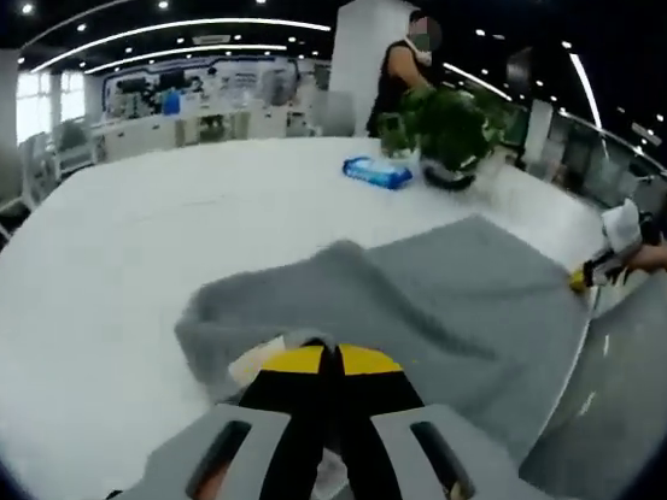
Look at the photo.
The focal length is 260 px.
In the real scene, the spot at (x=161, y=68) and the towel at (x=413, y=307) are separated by 5854 millimetres, point to point.
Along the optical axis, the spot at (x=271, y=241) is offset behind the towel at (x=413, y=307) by 92 millimetres.
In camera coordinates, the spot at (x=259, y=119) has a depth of 2371 millimetres.
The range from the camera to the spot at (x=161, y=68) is 3232 millimetres.
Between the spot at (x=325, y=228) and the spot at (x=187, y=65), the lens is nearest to the spot at (x=325, y=228).
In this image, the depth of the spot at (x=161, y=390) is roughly 160 millimetres.
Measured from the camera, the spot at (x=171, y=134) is 1933 millimetres away.
